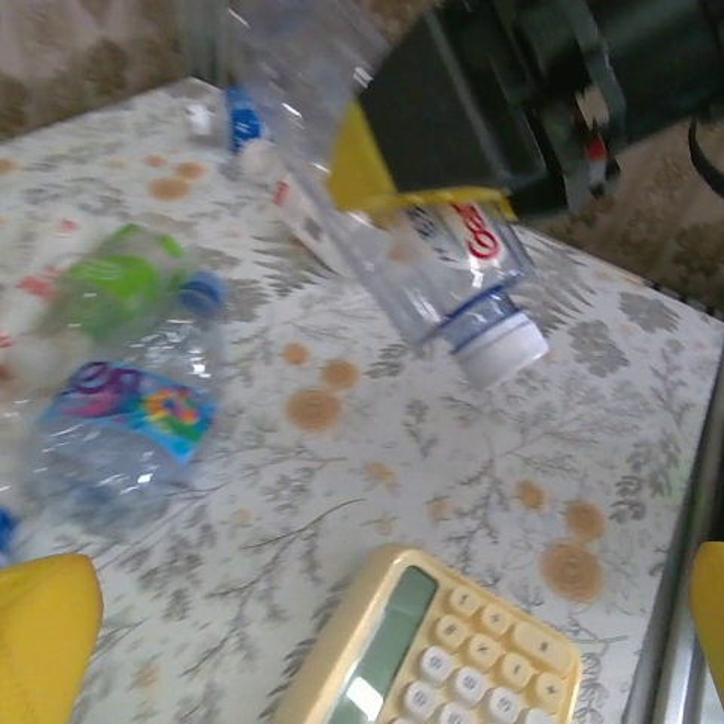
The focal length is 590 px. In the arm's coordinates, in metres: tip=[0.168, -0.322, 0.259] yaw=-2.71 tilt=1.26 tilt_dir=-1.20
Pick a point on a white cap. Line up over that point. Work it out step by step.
White cap: at (503, 346)
Spot straight below the gripper: below the picture
Error right in the picture ≈ 0.049 m
Error up in the picture ≈ 0.109 m
Picture right, in the arm's axes = (cos(yaw), sin(yaw)) = (cos(-2.71), sin(-2.71)) = (-0.908, -0.418)
Picture up, in the arm's axes = (-sin(yaw), cos(yaw)) = (0.418, -0.908)
Move = error right · picture right + error up · picture up = 0.049 · (-0.908, -0.418) + 0.109 · (0.418, -0.908) = (0.001, -0.119) m
New position = tip + move = (0.168, -0.322) + (0.001, -0.119) = (0.169, -0.441) m
Length of the move = √(0.001² + (-0.119)²) = 0.119 m
Lined up already (within 0.02 m)? 0.119 ≥ 0.02, so no
